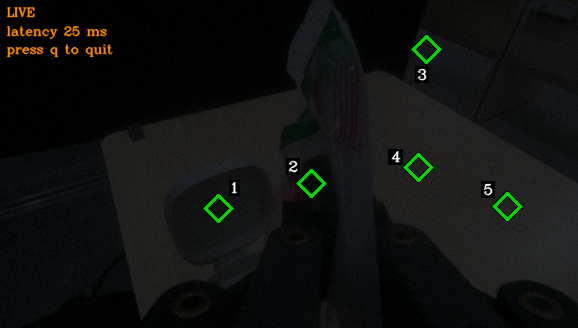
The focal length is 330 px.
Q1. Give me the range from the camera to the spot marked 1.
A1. 22.5 centimetres

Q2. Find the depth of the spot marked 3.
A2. 243.4 centimetres

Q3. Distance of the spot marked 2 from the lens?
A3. 9.0 centimetres

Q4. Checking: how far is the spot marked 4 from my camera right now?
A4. 49.6 centimetres

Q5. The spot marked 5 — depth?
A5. 44.3 centimetres

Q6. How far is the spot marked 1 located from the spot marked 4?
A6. 36.5 centimetres

